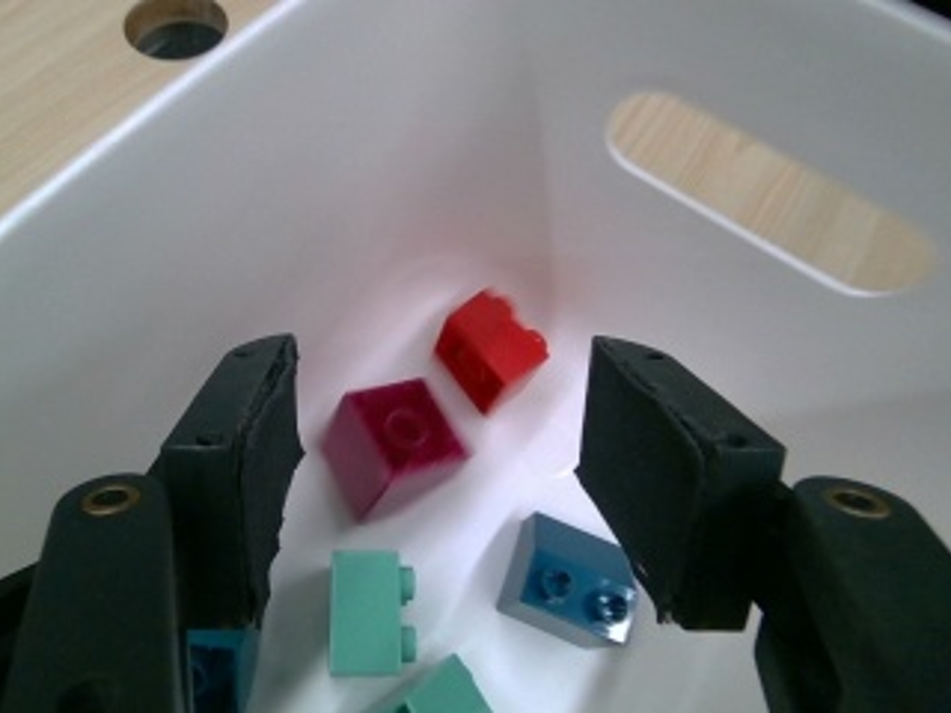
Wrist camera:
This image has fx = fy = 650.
[request] If you subtract the horizontal image position of the magenta brick seen at (399, 444) from that of the blue brick seen at (569, 580), measured from the left edge, is the result positive?
[reply] yes
[request] After rotating the picture half a turn, is the magenta brick seen at (399, 444) on the right or left of the blue brick seen at (569, 580)?
[reply] right
[request] If the robot collected items in top-down order as shown in the photo, which of the red brick seen at (494, 349) or the mint brick seen at (375, 610) would be collected later?
[reply] the mint brick
